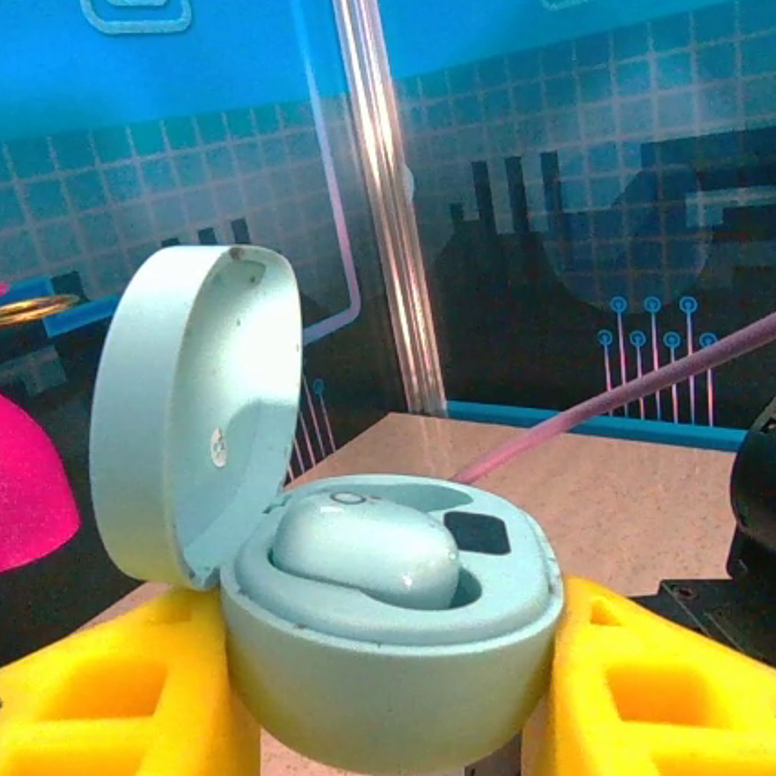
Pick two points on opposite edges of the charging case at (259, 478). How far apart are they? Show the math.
Physical size ≈ 5.7 cm
Edges: (111, 322), (508, 739)
Size in pixels = √((508 − 111)² + (739 − 322)²) = 576 px
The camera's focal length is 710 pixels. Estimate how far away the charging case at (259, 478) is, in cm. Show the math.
Distance from the camera = focal length × physical size / size in pixels = 710 × 5.7 / 576 = 7.0 cm
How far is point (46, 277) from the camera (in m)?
0.584
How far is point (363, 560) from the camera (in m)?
0.074
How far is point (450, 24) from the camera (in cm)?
76.9
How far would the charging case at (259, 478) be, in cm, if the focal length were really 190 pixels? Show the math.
Distance from the camera = focal length × physical size / size in pixels = 190 × 5.7 / 576 = 1.9 cm
